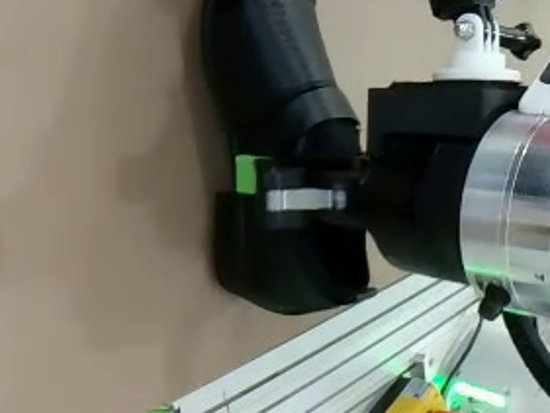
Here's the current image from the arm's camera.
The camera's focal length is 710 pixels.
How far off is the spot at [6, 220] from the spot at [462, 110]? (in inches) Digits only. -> 9.8
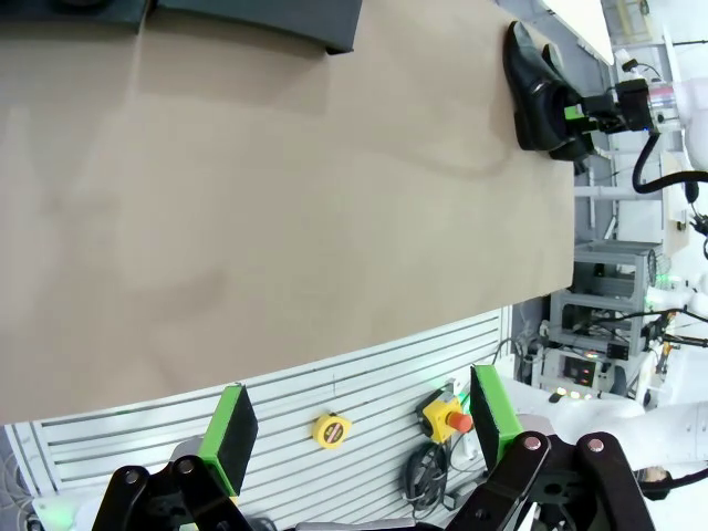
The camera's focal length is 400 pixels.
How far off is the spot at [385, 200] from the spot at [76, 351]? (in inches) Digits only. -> 15.7
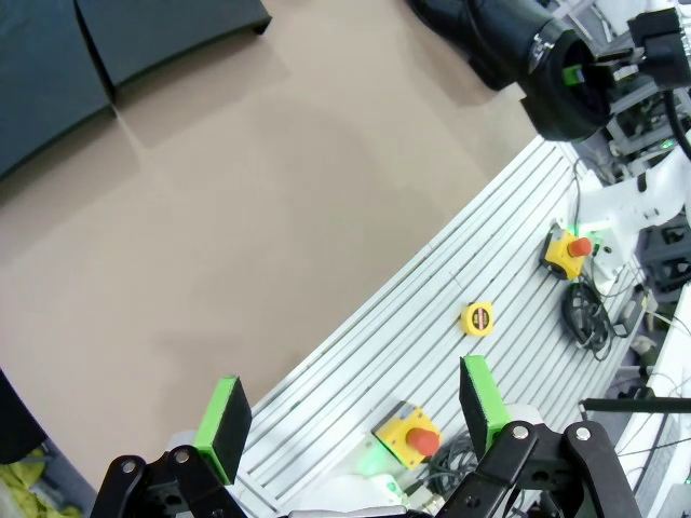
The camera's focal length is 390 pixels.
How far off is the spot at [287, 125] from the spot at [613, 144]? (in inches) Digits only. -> 101.5
